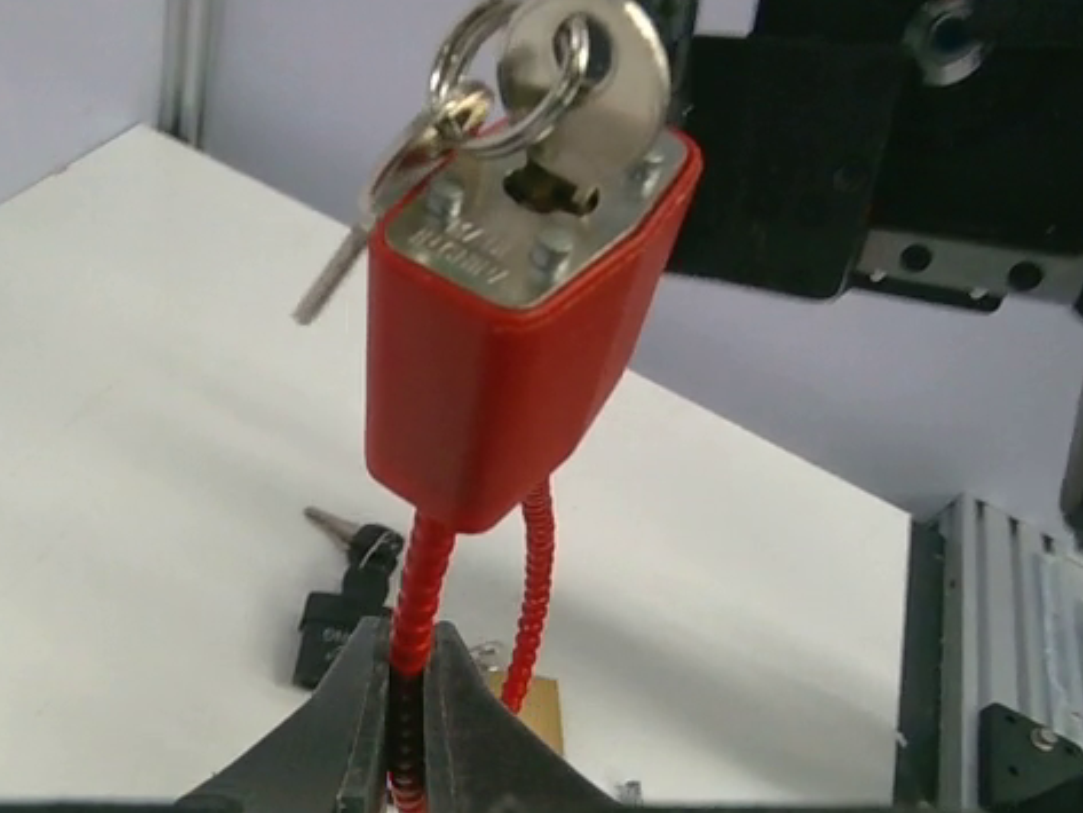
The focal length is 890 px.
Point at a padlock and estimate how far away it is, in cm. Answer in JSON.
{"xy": [516, 269], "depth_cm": 7.2}
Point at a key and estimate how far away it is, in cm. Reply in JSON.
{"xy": [454, 120], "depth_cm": 7.6}
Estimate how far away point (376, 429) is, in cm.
8.7
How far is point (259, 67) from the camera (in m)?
0.729
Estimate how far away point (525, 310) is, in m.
0.070
